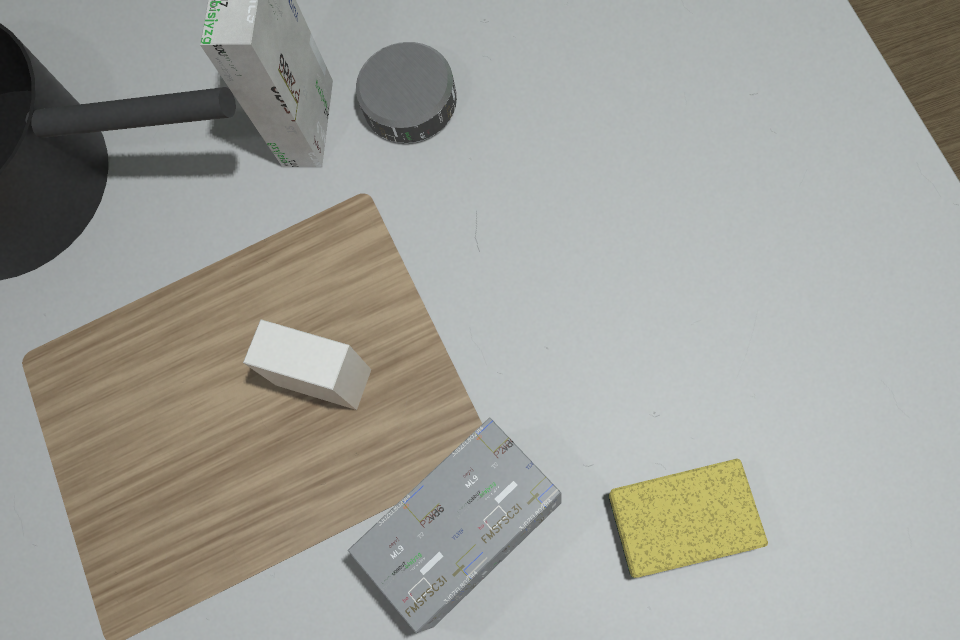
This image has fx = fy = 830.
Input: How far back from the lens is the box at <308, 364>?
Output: 59.8 cm
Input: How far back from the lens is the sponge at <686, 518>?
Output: 58.6 cm
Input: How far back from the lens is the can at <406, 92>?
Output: 70.7 cm
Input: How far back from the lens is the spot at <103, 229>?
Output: 73.5 cm
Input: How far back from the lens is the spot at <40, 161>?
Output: 65.8 cm
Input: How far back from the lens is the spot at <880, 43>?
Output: 149.7 cm
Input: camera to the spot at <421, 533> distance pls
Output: 55.3 cm
